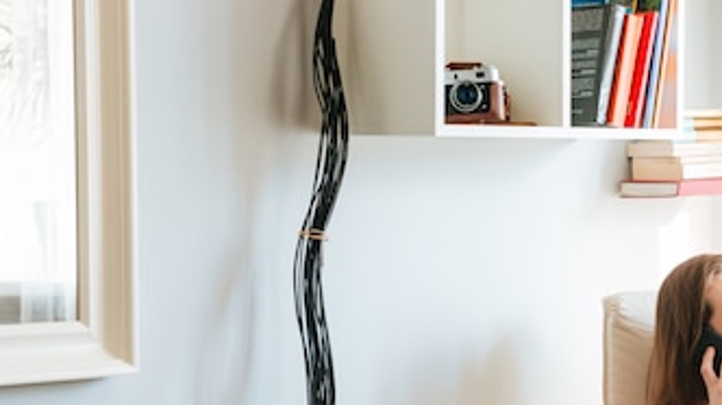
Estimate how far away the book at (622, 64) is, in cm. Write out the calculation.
Edge pixels: (636, 13), (614, 128)
Physical span ~ 21.2 cm
Apparent span = sqrt((636 - 614)**2 + (128 - 13)**2) = 117 px
Focal length ~ 2020 px
Depth = focal length * physical span / apparent span = 2020 * 21.2 / 117 = 366.0 cm
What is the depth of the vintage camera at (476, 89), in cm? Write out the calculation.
Edge pixels: (444, 92), (506, 92)
Physical span ~ 10.8 cm
Apparent span = 506 - 444 = 62 px
Depth = focal length * physical span / apparent span = 2020 * 10.8 / 62 = 351.9 cm
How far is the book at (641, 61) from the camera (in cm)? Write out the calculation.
Edge pixels: (650, 11), (633, 126)
Physical span ~ 21.3 cm
Apparent span = sqrt((650 - 633)**2 + (126 - 11)**2) = 116 px
Depth = focal length * physical span / apparent span = 2020 * 21.3 / 116 = 370.9 cm
